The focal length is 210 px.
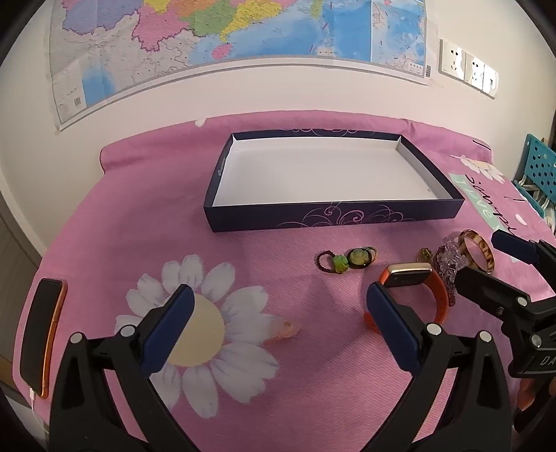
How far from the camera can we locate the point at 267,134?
0.32 metres

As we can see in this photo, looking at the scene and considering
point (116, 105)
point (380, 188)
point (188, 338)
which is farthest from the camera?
point (116, 105)

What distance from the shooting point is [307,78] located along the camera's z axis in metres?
0.33

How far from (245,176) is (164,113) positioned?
0.26 metres

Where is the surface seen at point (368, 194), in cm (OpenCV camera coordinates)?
(10.8, -3.8, 24.0)

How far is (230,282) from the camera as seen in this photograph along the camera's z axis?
166mm

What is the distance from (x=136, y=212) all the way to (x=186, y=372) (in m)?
0.21

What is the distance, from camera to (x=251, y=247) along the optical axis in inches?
7.56

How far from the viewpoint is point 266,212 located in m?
0.19

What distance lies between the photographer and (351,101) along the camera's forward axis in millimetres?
353

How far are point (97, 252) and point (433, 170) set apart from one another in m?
0.46

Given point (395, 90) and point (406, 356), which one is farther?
point (395, 90)

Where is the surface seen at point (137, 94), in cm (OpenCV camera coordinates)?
(-29.3, -27.2, 30.9)

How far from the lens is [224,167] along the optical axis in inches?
11.05

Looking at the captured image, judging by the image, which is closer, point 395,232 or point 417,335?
point 417,335

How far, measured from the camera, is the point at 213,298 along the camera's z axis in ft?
0.51

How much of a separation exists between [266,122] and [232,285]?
0.31 m

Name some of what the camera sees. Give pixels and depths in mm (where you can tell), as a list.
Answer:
- empty dark box (334, 215): 195 mm
- pink cloth (146, 235): 205 mm
- teal perforated basket (538, 170)
- bangle (477, 252)
- orange watch (417, 289): 150 mm
- orange case (41, 334)
